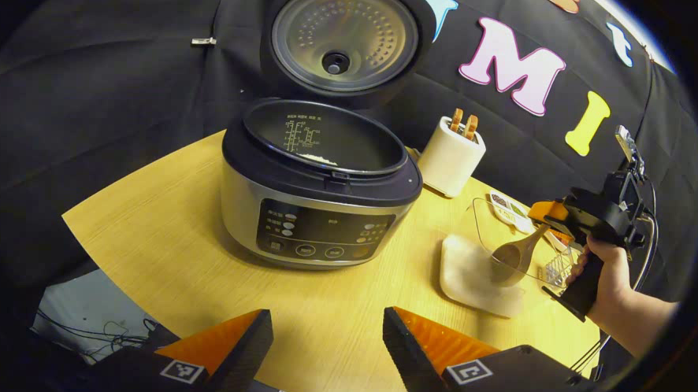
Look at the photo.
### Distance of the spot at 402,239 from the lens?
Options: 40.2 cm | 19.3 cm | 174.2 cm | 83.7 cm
40.2 cm

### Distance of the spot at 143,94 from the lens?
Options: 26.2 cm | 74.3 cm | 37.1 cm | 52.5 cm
52.5 cm

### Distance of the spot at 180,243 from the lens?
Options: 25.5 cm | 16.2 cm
25.5 cm

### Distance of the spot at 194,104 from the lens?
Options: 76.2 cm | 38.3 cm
76.2 cm

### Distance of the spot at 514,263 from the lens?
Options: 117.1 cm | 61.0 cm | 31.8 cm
31.8 cm

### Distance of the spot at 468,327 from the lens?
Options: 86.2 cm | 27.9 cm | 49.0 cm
27.9 cm

